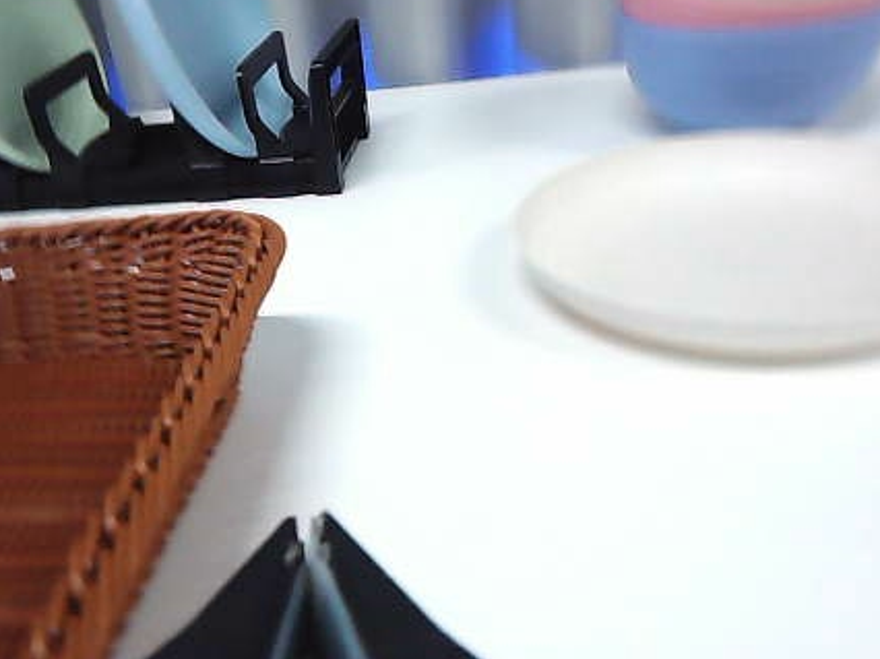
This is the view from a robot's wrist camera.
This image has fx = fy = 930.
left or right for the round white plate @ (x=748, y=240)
right
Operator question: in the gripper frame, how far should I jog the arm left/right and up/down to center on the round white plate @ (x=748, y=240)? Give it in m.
right 0.203 and down 0.033
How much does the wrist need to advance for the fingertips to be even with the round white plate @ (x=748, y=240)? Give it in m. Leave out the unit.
0.319
